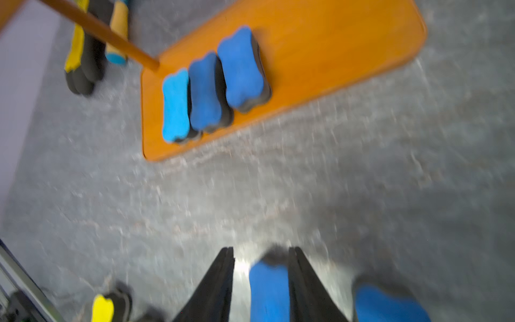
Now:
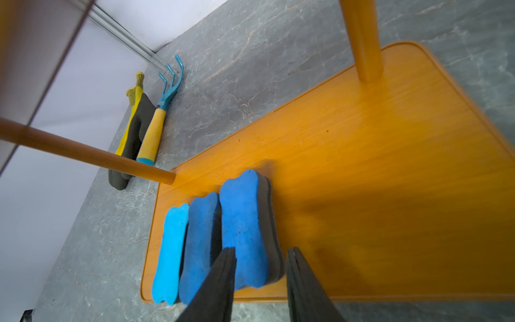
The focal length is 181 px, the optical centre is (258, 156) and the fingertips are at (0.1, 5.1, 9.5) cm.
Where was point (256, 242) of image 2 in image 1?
[253, 68]
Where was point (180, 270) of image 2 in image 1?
[189, 112]
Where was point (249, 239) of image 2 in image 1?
[249, 71]
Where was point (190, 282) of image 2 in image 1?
[201, 114]
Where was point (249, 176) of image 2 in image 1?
[243, 31]
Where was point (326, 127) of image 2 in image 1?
out of view
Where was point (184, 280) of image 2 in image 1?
[194, 115]
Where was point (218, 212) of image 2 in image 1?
[217, 64]
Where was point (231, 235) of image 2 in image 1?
[232, 72]
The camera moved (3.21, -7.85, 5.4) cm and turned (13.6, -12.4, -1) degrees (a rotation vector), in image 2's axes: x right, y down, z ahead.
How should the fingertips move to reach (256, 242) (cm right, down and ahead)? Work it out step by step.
Match in image 1: (253, 68)
Lens distortion: small, but non-square pixels can throw off triangulation
Depth by eye ≈ 10.6 cm
Right of the camera ≈ -0.1 cm
Down from the camera ≈ 4.7 cm
From the fingertips = (right, down, depth) − fingertips = (-0.1, 4.7, 10.6) − (0.1, 5.1, 9.5) = (-0.2, -0.4, 1.1) cm
Would closing now pinch that exact spot? maybe
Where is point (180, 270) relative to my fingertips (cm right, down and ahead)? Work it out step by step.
Match in image 1: (189, 112)
Lens distortion: small, but non-square pixels can throw off triangulation
Depth by eye ≈ 13.9 cm
Right of the camera ≈ -6.0 cm
Down from the camera ≈ 8.2 cm
From the fingertips = (right, down, depth) − fingertips = (-6.0, 8.2, 13.9) − (0.1, 5.1, 9.5) = (-6.1, 3.1, 4.4) cm
Would closing now pinch that exact spot? no
